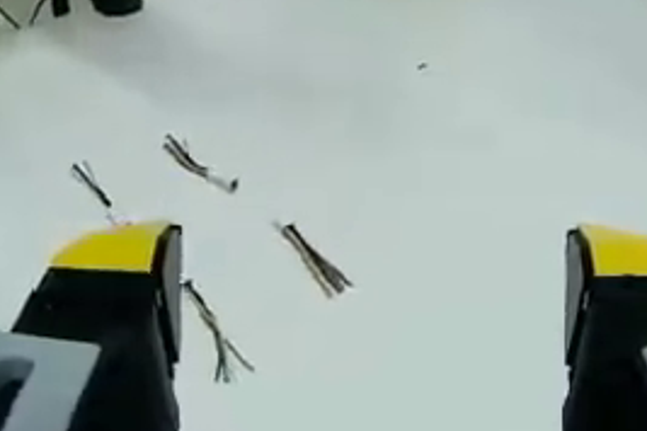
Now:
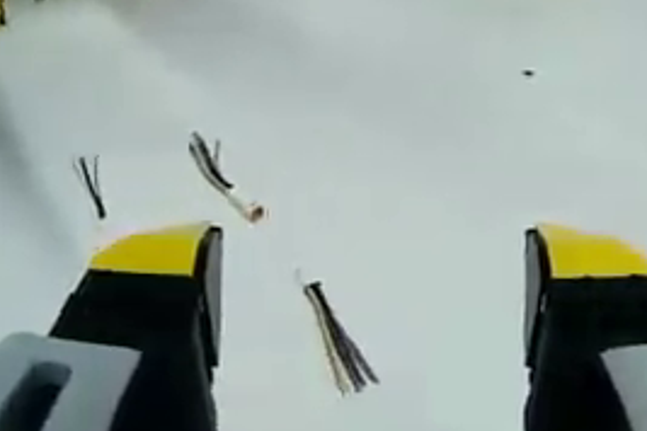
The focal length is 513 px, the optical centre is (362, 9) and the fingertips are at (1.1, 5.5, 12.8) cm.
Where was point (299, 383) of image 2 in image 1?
[285, 298]
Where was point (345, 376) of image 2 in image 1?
[327, 286]
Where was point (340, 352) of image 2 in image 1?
[321, 269]
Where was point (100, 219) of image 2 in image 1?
[106, 207]
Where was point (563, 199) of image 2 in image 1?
[473, 165]
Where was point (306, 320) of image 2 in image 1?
[286, 253]
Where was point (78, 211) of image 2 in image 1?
[81, 205]
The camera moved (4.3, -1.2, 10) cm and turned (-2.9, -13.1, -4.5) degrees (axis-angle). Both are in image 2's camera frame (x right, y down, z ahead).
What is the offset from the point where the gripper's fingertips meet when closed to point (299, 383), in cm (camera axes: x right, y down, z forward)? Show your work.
Match in image 1: (285, 298)
Lens distortion: too large to triangulate
Estimated depth ≈ 19.3 cm
Right of the camera ≈ -3.0 cm
Down from the camera ≈ 17.7 cm
From the fingertips = (right, down, depth) - fingertips = (-3.0, 17.7, 19.3) - (1.1, 5.5, 12.8) = (-4.1, 12.2, 6.5) cm
Would closing now pinch that exact spot? no
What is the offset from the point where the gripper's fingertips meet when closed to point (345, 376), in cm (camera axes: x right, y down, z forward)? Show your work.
Match in image 1: (327, 286)
Lens distortion: too large to triangulate
Estimated depth ≈ 19.8 cm
Right of the camera ≈ -0.8 cm
Down from the camera ≈ 17.5 cm
From the fingertips = (right, down, depth) - fingertips = (-0.8, 17.5, 19.8) - (1.1, 5.5, 12.8) = (-1.9, 12.0, 7.0) cm
Would closing now pinch that exact spot? no
